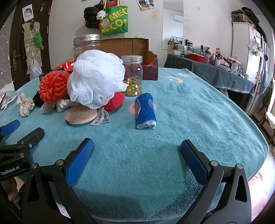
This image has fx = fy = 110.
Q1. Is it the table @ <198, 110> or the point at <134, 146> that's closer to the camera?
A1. point at <134, 146>

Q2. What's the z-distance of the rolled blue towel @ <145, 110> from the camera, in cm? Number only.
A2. 14.3

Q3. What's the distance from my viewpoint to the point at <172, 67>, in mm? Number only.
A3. 1080

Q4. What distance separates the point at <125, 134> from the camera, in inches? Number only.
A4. 4.9

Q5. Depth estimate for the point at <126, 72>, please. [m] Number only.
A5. 0.189

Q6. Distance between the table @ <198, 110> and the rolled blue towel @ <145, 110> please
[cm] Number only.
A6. 10.4

